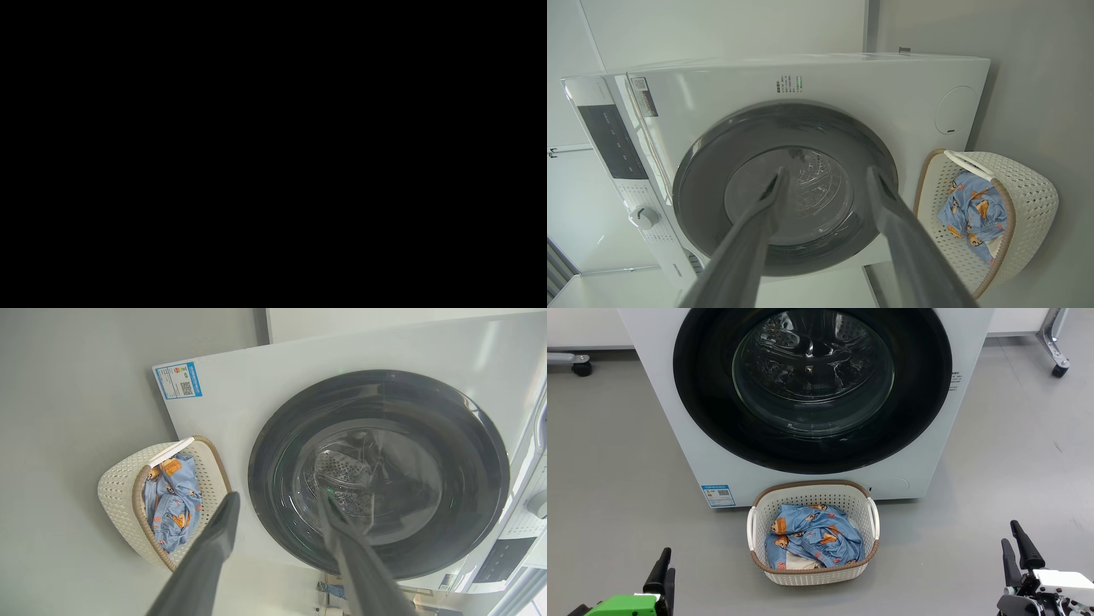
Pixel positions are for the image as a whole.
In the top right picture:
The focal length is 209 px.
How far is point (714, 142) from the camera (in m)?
0.342
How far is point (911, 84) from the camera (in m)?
0.405
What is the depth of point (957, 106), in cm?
44.7
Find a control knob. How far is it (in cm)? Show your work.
Pixel: (644, 216)
Opposite edges: (633, 209), (654, 225)
Span in pixels = sqrt((654 - 633)^2 + (225 - 209)^2) = 26 px
Real span: about 5.3 cm
Depth = focal length * real span / span in pixels = 209 * 5.3 / 26 = 42.6 cm
